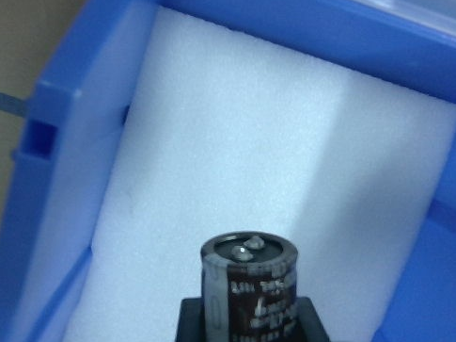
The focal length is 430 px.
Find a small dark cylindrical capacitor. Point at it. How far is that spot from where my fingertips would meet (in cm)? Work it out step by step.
Where the fingertips would meet: pixel (245, 323), depth ≈ 16.0 cm
Small dark cylindrical capacitor: pixel (249, 267), depth ≈ 13.2 cm
Ahead = object depth - fingertip depth = 13.2 - 16.0 = -2.8 cm
Right of the fingertips ≈ -0.1 cm
Down from the fingertips ≈ -2.8 cm
Straight-line distance = √(ahead² + right² + down²) = √((-2.8)² + (-0.1)² + (-2.8)²) = 4.0 cm
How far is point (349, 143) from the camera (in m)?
0.266
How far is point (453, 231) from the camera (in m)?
0.255
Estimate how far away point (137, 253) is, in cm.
27.3
